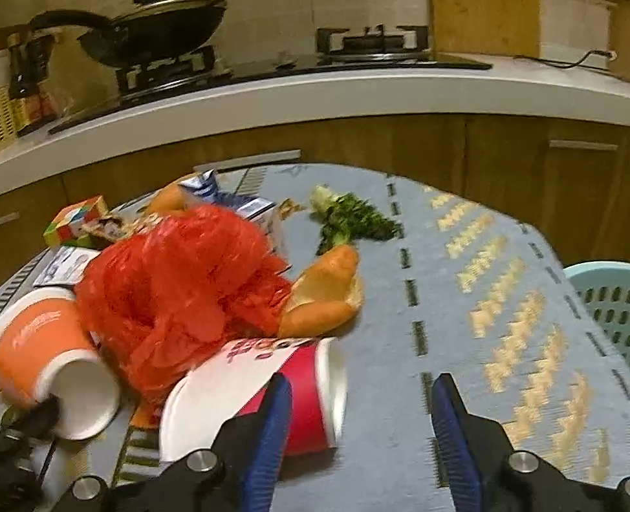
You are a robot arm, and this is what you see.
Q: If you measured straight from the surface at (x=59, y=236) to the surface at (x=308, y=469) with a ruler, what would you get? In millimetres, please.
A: 334
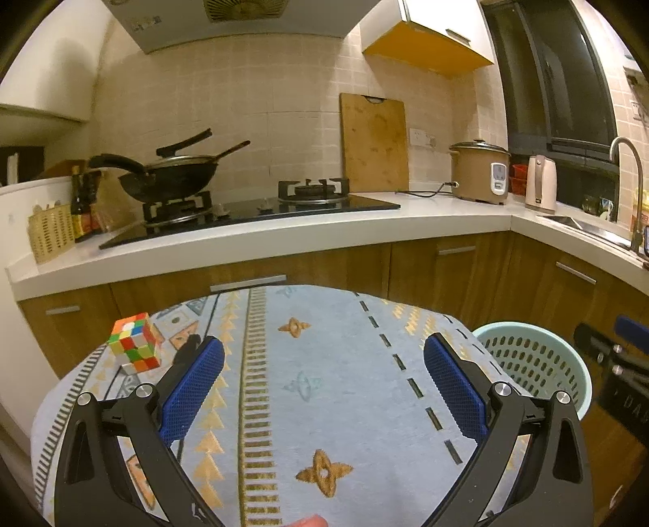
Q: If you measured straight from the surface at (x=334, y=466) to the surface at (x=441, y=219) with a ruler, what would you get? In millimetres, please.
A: 521
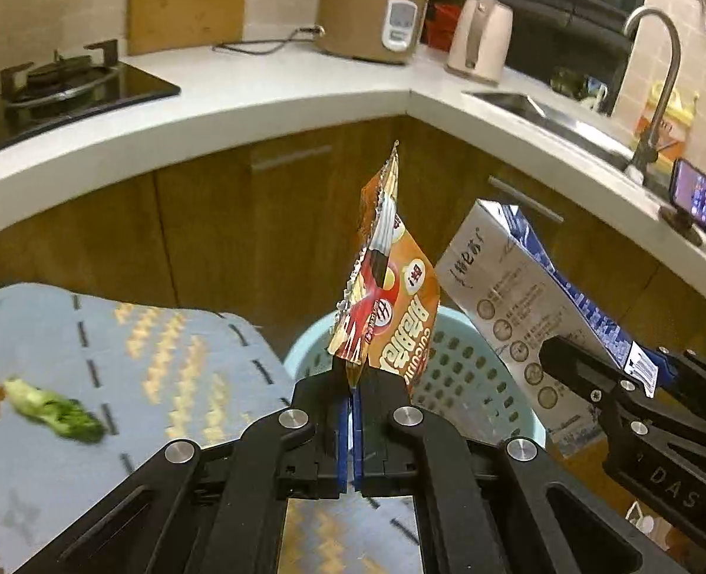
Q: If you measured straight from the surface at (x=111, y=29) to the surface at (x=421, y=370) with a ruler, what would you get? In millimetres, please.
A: 937
